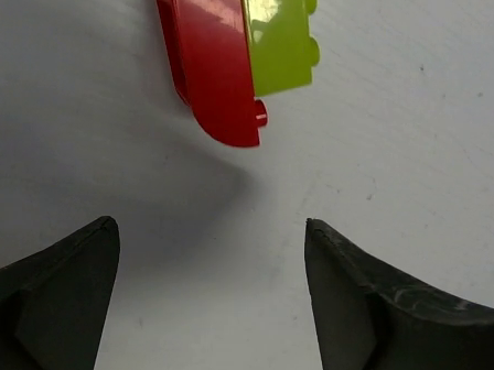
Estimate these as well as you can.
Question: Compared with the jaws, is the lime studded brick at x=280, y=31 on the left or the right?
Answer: Right.

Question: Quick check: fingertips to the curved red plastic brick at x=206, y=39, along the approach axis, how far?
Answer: 2.2cm.

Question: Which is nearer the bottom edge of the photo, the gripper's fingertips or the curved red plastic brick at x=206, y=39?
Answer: The gripper's fingertips.

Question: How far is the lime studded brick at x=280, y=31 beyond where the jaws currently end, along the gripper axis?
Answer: 3.0cm.

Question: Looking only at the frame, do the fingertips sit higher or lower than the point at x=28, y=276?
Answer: Higher.

